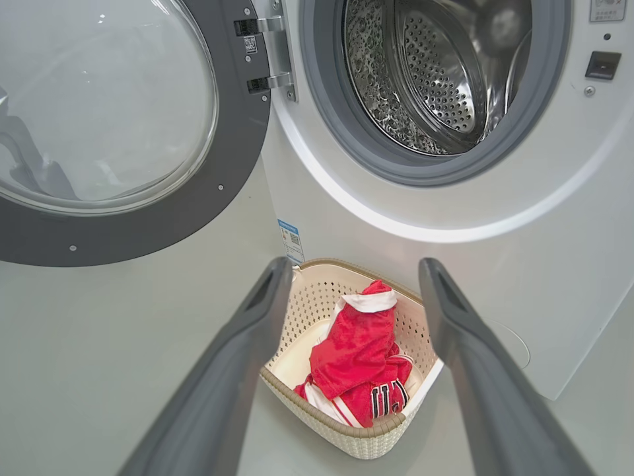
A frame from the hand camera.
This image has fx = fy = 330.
From the lens, point (612, 423) is about seventeen inches away.
Seen from the camera, the steel drum at (436, 73) lies at a depth of twenty-eight inches.
The estimated distance from the steel drum at (436, 73) to point (176, 43) is twenty-two inches.
Seen from the camera, the grey seal at (343, 119) lies at a depth of nineteen inches.
The camera depth at point (558, 271) is thirteen inches.
The distance from point (558, 271) to the grey seal at (343, 119) is fourteen inches.
